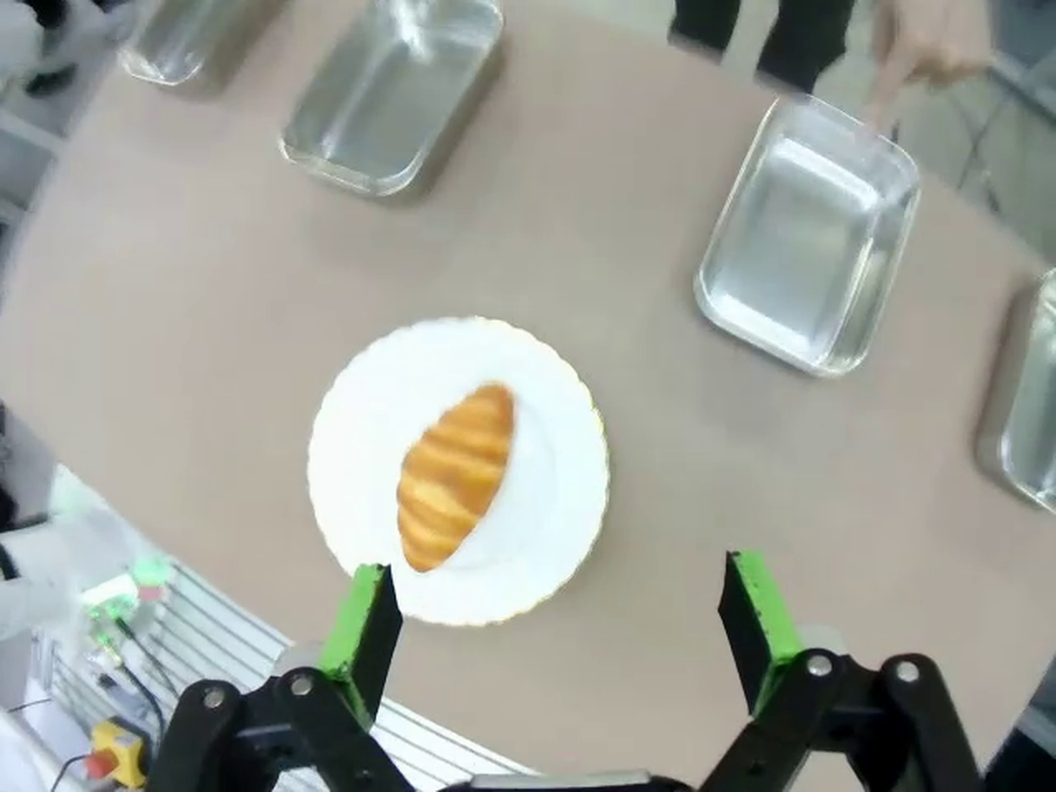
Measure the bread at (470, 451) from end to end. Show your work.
Physical size ≈ 12.5 cm
Endpoints: (401, 539), (512, 400)
Apparent size = √((512 − 401)² + (539 − 400)²) = 178 px
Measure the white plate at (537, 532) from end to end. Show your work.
Physical size ≈ 22.2 cm
Endpoints: (458, 319), (458, 624)
Apparent size = 624 − 319 = 305 px
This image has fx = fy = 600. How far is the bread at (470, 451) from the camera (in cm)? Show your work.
Depth = focal length × physical size / apparent size = 600 × 12.5 / 178 = 42.1 cm
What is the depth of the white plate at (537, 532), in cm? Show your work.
Depth = focal length × physical size / apparent size = 600 × 22.2 / 305 = 43.7 cm
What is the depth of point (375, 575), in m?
0.13
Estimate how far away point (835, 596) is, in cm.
40.0
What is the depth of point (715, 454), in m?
0.41
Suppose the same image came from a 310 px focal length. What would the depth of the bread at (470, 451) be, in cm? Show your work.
Depth = focal length × physical size / apparent size = 310 × 12.5 / 178 = 21.8 cm
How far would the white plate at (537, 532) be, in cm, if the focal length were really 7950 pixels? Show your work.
Depth = focal length × physical size / apparent size = 7950 × 22.2 / 305 = 578.7 cm
